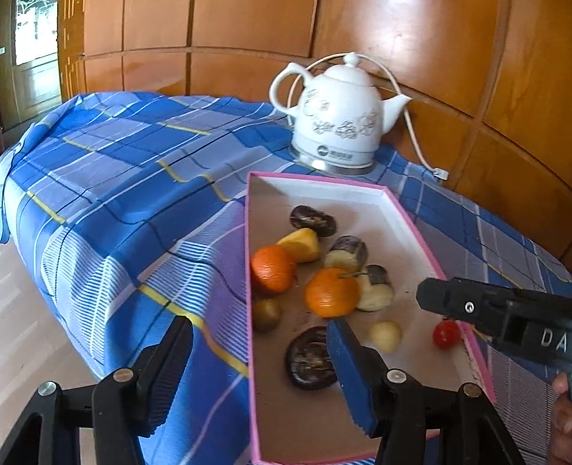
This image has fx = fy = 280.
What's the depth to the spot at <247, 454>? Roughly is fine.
14 centimetres.
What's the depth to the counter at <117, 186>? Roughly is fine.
29 centimetres.
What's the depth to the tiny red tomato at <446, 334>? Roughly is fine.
20 centimetres.
